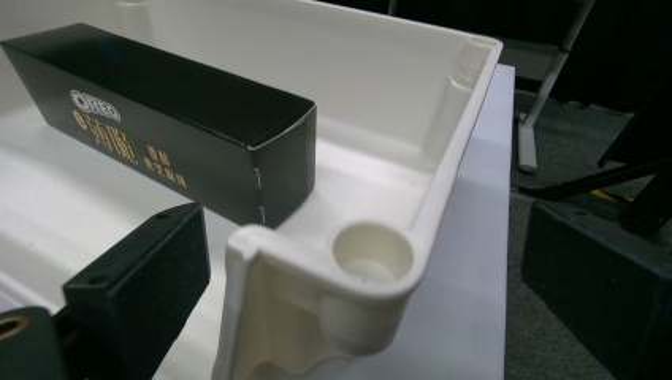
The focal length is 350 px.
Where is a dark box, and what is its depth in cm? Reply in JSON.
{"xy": [206, 130], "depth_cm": 14.3}
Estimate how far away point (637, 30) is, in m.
1.699
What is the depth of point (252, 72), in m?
0.271
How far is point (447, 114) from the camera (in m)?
0.214
